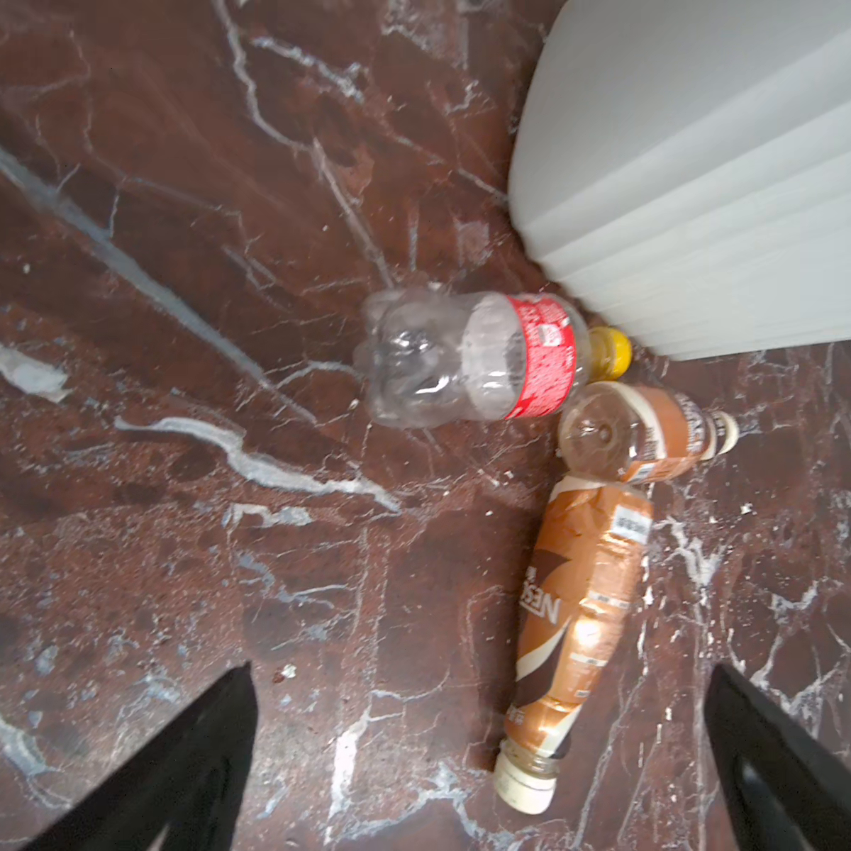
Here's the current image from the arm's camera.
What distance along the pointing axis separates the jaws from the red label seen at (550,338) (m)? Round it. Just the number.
0.16

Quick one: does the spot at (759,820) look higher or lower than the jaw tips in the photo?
lower

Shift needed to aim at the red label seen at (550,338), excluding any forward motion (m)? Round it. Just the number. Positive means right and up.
0.04, 0.02

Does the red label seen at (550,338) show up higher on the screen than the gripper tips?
yes

